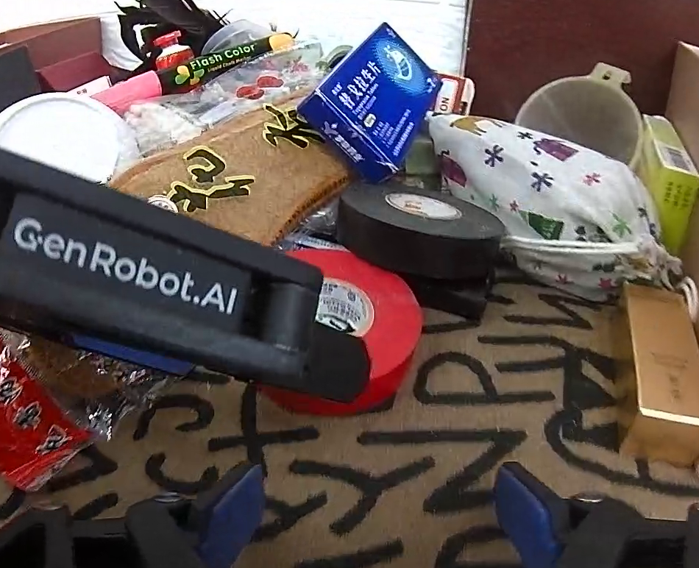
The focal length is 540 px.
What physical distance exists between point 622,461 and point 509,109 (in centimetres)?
30.9

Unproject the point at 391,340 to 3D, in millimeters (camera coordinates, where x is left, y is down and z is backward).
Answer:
(-16, 21, -203)

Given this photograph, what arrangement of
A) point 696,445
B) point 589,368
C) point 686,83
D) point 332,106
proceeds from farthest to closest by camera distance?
point 686,83 → point 332,106 → point 589,368 → point 696,445

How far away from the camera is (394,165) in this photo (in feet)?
0.856

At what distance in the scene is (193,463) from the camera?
0.569ft

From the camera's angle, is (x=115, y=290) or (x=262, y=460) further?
(x=262, y=460)

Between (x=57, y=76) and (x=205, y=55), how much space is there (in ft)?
0.415

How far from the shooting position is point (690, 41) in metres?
0.322

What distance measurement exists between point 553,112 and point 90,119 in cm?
28.9

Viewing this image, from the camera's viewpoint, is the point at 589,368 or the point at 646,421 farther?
the point at 589,368

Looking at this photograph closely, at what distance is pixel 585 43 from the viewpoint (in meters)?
0.357

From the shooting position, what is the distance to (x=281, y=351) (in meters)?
0.095

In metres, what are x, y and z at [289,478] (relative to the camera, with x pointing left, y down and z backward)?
(0.020, 0.062, -0.169)

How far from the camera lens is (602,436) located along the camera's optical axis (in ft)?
0.591

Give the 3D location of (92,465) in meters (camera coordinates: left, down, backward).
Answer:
(0.090, 0.060, -0.168)

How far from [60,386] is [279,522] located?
9.3 cm

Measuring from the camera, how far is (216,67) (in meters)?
0.311

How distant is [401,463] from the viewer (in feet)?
0.571

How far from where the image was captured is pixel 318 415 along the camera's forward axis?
0.193 m

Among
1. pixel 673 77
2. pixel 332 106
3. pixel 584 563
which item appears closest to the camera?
pixel 584 563

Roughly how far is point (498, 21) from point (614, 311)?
258 mm

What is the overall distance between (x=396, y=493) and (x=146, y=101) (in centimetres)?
24.6
